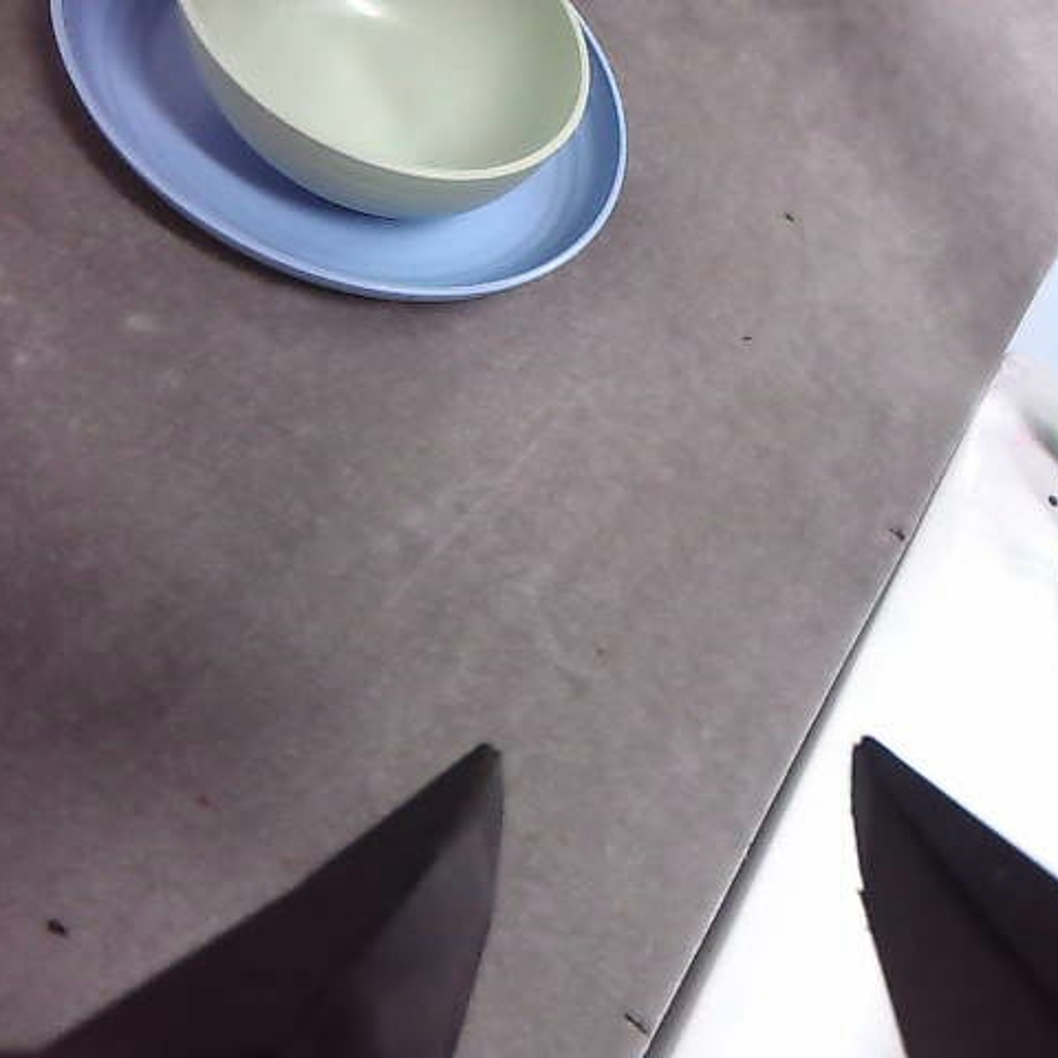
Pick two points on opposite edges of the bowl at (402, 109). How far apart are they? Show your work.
Physical size ≈ 12.1 cm
Edge pixels: (221, 109), (583, 109)
Size in the image = 583 - 221 = 362 px
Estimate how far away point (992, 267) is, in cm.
53.4
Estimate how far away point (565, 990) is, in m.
0.30
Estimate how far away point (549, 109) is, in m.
0.38
